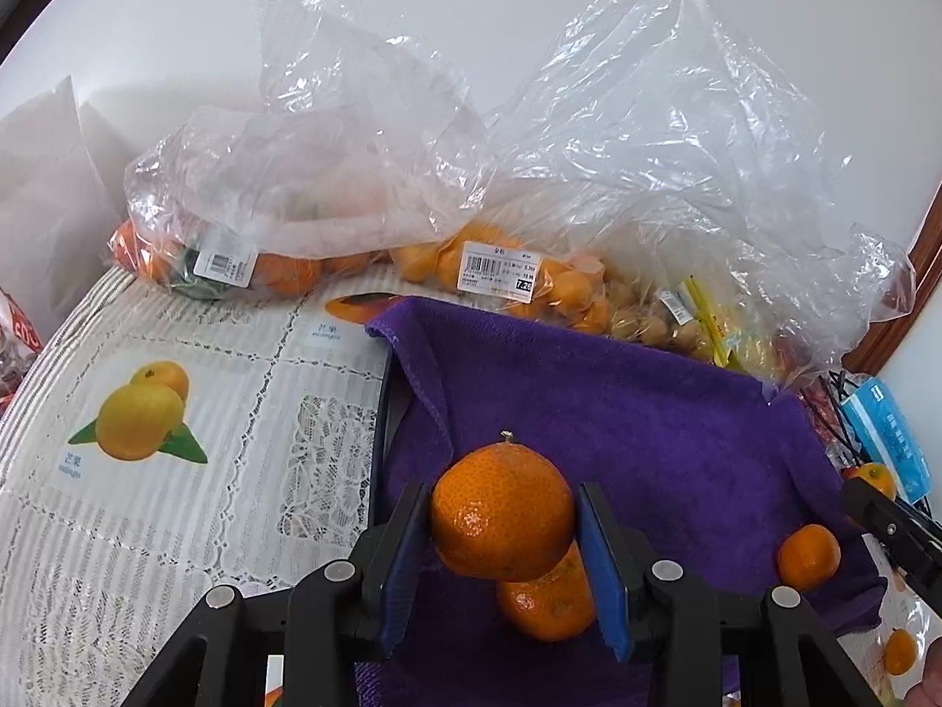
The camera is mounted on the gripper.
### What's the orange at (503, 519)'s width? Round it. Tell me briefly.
Maybe 4cm.

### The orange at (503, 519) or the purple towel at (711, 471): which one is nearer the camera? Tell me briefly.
The orange sits closer.

